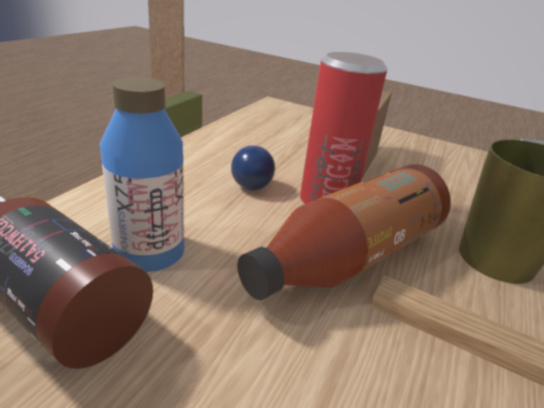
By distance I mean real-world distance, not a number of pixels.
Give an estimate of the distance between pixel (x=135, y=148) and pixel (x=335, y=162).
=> 16.8 cm
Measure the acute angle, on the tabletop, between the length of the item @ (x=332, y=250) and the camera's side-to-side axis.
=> 41°
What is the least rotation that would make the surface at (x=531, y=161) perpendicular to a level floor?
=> 3°
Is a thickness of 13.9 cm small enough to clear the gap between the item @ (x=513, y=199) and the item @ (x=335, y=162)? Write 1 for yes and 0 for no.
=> 0
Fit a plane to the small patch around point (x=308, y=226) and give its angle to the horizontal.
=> 25°
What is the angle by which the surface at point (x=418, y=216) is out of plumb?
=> 24°
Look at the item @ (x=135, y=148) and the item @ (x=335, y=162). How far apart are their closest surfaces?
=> 11.9 cm
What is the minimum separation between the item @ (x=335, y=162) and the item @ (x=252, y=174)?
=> 2.7 cm
